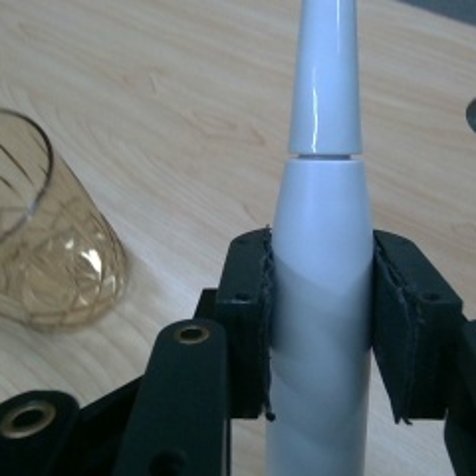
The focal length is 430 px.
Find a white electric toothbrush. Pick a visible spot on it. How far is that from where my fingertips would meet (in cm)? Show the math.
Where the fingertips would meet: pixel (314, 262), depth ≈ 11.2 cm
White electric toothbrush: pixel (324, 221), depth ≈ 8.3 cm
Forward = object depth − fingertip depth = 8.3 − 11.2 = -2.9 cm
Right of the fingertips ≈ -0.1 cm
Down from the fingertips ≈ -1.0 cm
Total distance = √(forward² + right² + down²) = √((-2.9)² + (-0.1)² + (-1.0)²) = 3.1 cm
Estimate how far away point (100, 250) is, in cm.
21.9
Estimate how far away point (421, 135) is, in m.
0.30
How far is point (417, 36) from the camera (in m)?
0.34
